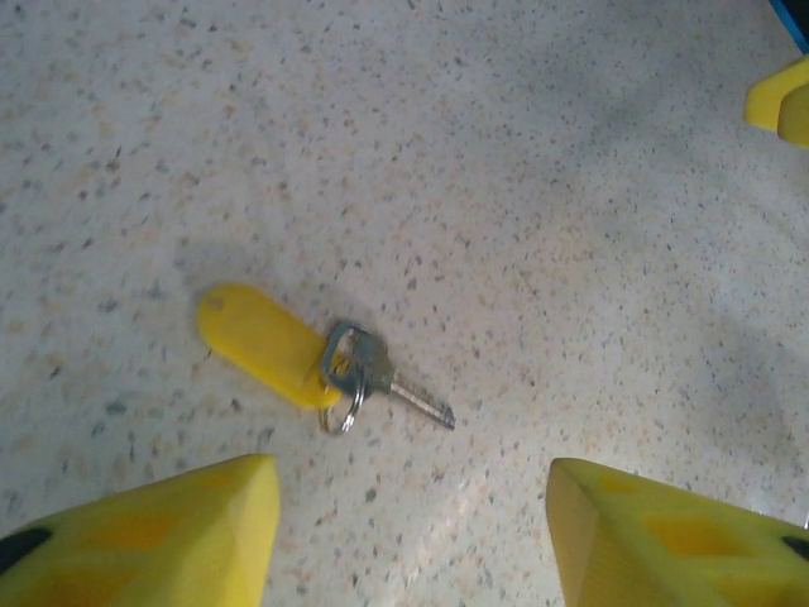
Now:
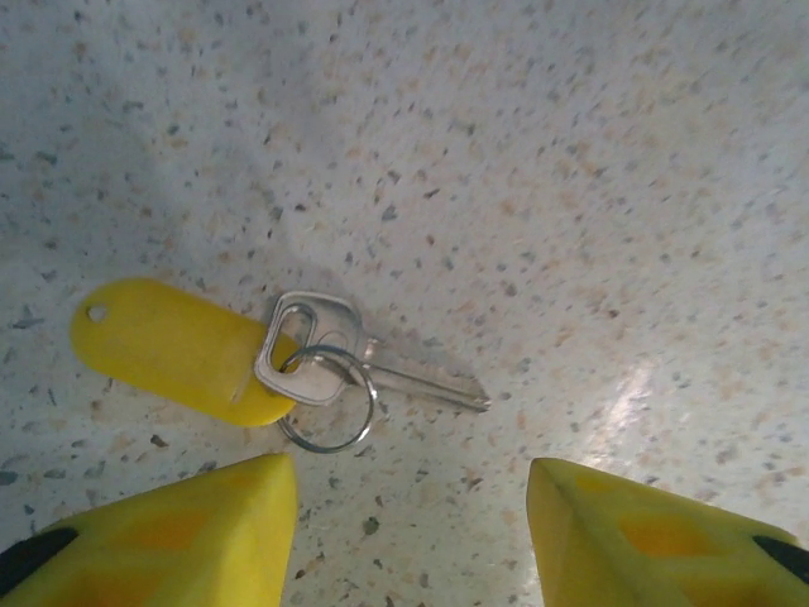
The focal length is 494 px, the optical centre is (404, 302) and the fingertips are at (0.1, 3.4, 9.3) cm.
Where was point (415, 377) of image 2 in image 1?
[412, 397]
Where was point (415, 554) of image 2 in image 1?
[396, 520]
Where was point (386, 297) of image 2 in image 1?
[402, 339]
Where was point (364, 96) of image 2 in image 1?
[408, 202]
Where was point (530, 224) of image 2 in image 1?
[493, 314]
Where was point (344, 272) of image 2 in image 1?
[379, 315]
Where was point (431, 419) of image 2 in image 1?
[419, 428]
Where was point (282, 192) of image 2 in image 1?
[348, 250]
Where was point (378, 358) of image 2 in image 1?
[393, 378]
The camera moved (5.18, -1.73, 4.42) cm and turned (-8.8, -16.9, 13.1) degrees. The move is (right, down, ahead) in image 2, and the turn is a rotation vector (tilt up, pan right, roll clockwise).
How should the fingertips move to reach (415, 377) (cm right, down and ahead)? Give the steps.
Match in image 1: (412, 397)
Lens distortion: small
Without the rotation = (412, 397) rotated by (8.8, 16.9, -13.1) degrees = (574, 302)
Shift in x = 574 - 415 = 159 px
Pixels from centre = 574 - 404 = 170 px
Depth = (focal length * move right - pixels from centre * move ahead) / shift = (494 * 5.18 - 170 * 4.42) / 159 = (2558.92 - 751.4) / 159 = 1807.52 / 159 = 11.4 cm
Right of the camera = (x - centre x) * depth / focal length = (415 - 404) * 11.4 / 494 = 0.3 cm
Down from the camera = (y - centre y) * depth / focal length = (377 - 302) * 11.4 / 494 = 1.7 cm
Offset = (right, down, depth) - fingertips = (0.3, 1.7, 11.4) - (0.1, 3.4, 9.3) = (0.2, -1.7, 2.1) cm
Would closing now pinch that exact spot? no
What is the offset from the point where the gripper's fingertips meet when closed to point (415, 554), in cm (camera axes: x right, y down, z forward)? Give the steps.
Match in image 1: (396, 520)
Lens distortion: small
Without the rotation = (396, 520) rotated by (8.8, 16.9, -13.1) degrees = (583, 423)
Shift in x = 583 - 415 = 168 px
Pixels from centre = 583 - 404 = 179 px
Depth = (focal length * move right - pixels from centre * move ahead) / shift = (494 * 5.18 - 179 * 4.42) / 168 = (2558.92 - 791.18) / 168 = 1767.74 / 168 = 10.5 cm
Right of the camera = (x - centre x) * depth / focal length = (415 - 404) * 10.5 / 494 = 0.2 cm
Down from the camera = (y - centre y) * depth / focal length = (554 - 302) * 10.5 / 494 = 5.4 cm
Offset = (right, down, depth) - fingertips = (0.2, 5.4, 10.5) - (0.1, 3.4, 9.3) = (0.1, 2.0, 1.2) cm
Would closing now pinch that exact spot? no
